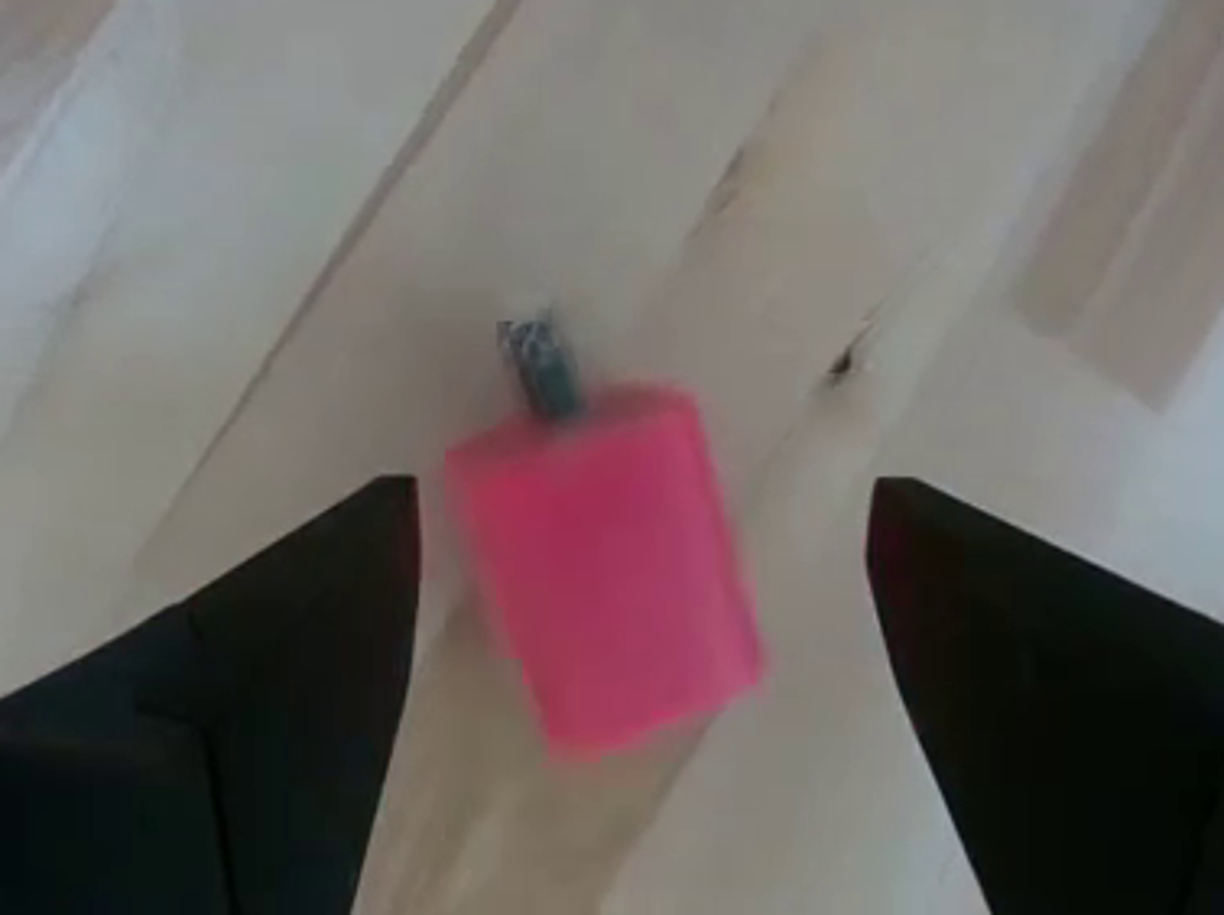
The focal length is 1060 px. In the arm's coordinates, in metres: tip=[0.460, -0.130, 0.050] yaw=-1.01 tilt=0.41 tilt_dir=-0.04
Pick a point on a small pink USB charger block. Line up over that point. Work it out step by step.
Small pink USB charger block: at (602, 566)
Going straight down, the gripper lands at: (591, 495)
Offset right in the picture ≈ 0.001 m
Offset up in the picture ≈ -0.009 m
Picture right, in the arm's axes = (cos(yaw), sin(yaw)) = (cos(-1.01), sin(-1.01)) = (0.532, -0.847)
Picture up, in the arm's axes = (-sin(yaw), cos(yaw)) = (0.847, 0.532)
Move = offset right × picture right + offset up × picture up = 0.001 × (0.532, -0.847) + (-0.009) × (0.847, 0.532) = (-0.007, -0.006) m
Goal = tip + move = (0.460, -0.130) + (-0.007, -0.006) = (0.453, -0.136) m
Length of the move = √((-0.007)² + (-0.006)²) = 0.009 m
Lined up to begin with (within 0.02 m)? 0.009 < 0.02, so yes
